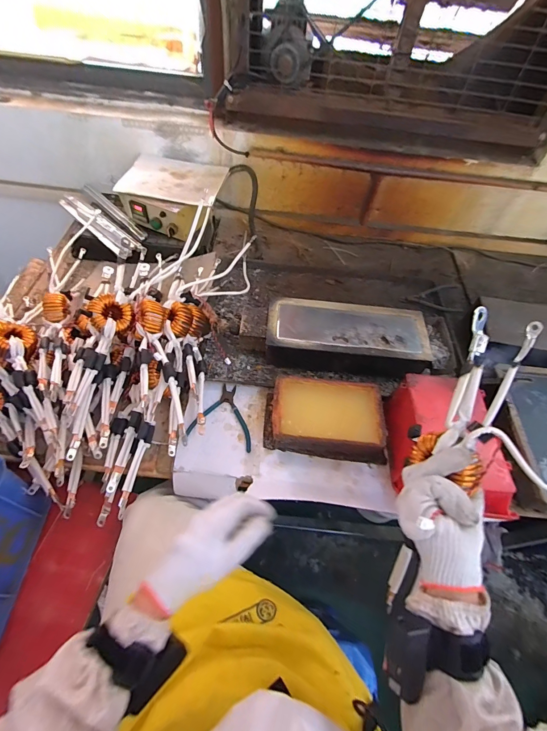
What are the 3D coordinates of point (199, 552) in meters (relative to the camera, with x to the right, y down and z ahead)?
(-0.082, 0.206, 0.361)

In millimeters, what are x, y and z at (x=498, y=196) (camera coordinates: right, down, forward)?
(646, -485, 990)

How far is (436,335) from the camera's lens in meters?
0.74

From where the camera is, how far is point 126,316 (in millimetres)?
653

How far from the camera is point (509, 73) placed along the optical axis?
30.71 inches

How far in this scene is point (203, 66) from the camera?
2.850ft

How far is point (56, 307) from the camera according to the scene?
68.4 centimetres

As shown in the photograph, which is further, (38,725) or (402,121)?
(402,121)

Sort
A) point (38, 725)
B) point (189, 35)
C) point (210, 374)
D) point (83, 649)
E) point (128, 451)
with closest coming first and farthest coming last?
1. point (38, 725)
2. point (83, 649)
3. point (128, 451)
4. point (210, 374)
5. point (189, 35)

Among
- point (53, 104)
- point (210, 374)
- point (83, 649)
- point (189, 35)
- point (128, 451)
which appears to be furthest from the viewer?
point (53, 104)

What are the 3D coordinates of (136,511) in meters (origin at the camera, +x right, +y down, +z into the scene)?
(-0.232, 0.248, 0.558)

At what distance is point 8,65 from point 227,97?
25.16 inches

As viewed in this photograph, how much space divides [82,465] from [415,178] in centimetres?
108.1

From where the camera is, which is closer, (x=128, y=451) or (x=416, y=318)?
(x=128, y=451)

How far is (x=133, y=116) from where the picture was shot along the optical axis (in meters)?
0.92

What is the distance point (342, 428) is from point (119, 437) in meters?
0.40

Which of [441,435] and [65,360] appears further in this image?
[65,360]

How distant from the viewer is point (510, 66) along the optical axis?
0.77 meters

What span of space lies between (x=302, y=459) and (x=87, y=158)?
3.384ft

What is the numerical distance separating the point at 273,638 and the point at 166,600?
0.644 feet

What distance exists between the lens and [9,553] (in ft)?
1.70

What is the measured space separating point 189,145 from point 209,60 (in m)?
0.19

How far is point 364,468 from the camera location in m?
0.62
